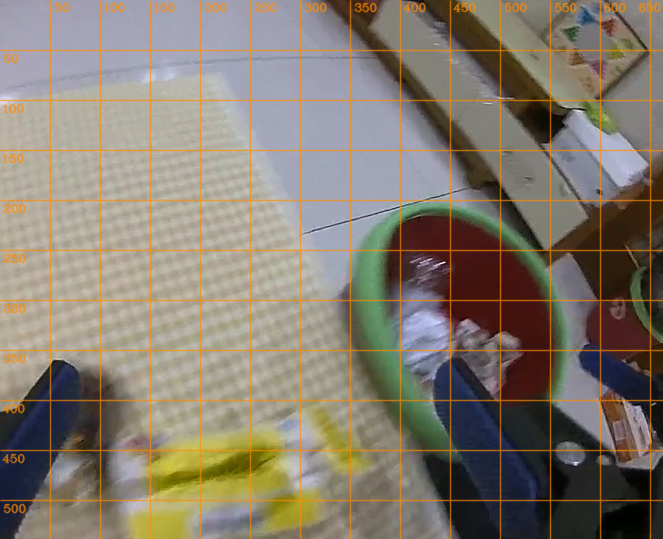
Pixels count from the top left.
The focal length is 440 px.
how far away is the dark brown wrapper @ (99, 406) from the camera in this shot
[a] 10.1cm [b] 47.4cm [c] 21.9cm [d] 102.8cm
c
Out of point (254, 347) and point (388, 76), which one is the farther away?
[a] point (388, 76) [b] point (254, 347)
a
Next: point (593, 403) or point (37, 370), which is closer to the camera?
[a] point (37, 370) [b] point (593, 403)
a
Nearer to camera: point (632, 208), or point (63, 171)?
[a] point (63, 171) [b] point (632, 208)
a
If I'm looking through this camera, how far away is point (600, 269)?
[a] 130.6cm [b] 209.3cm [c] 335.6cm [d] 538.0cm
a
